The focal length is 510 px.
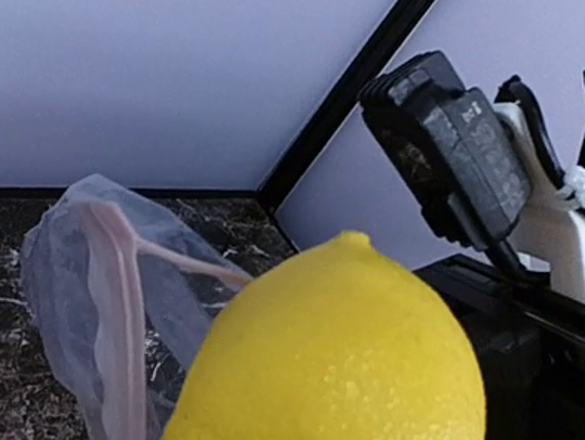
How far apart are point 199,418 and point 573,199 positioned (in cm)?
11.1

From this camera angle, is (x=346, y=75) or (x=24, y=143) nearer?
(x=24, y=143)

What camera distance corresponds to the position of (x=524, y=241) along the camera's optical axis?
0.146 m

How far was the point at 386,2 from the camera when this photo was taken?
2.059ft

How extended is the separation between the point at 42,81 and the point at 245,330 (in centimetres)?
44.2

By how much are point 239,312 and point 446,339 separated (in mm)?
35

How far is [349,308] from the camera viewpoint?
8.0cm

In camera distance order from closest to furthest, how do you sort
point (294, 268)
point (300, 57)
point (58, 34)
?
point (294, 268)
point (58, 34)
point (300, 57)

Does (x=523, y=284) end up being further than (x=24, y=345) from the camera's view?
No

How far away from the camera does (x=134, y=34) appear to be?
0.456 meters

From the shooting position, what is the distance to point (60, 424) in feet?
1.092

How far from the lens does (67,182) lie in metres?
0.538

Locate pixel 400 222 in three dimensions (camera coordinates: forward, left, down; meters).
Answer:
(0.676, -0.145, 0.003)

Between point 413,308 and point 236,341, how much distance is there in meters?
0.029

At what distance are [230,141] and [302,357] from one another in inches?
23.93

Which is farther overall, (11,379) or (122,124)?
(122,124)

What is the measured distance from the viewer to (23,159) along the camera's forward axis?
1.565 ft

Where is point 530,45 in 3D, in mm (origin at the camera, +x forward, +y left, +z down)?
(551, -290, -214)

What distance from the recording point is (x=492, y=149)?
125 mm

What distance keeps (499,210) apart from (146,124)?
489 mm

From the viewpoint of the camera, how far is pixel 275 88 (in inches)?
24.99

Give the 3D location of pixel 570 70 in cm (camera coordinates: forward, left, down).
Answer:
(52.1, -32.7, -17.7)

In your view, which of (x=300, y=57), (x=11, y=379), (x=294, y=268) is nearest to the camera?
(x=294, y=268)
